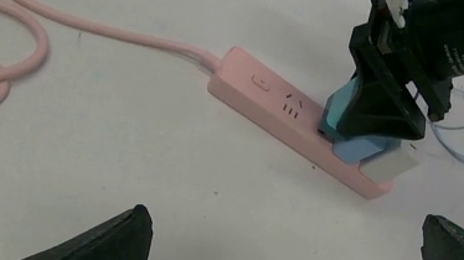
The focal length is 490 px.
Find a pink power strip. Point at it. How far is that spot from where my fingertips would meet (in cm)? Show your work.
Where the fingertips would meet: at (285, 223), depth ≈ 14.9 cm
Pink power strip: at (245, 84), depth ≈ 42.3 cm
Forward = object depth - fingertip depth = 42.3 - 14.9 = 27.4 cm
Right of the fingertips ≈ -4.6 cm
Down from the fingertips ≈ -8.8 cm
Straight-line distance = √(forward² + right² + down²) = √(27.4² + (-4.6)² + (-8.8)²) = 29.1 cm
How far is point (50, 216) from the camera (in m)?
0.319
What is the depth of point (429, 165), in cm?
57.6
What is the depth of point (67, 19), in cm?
37.3
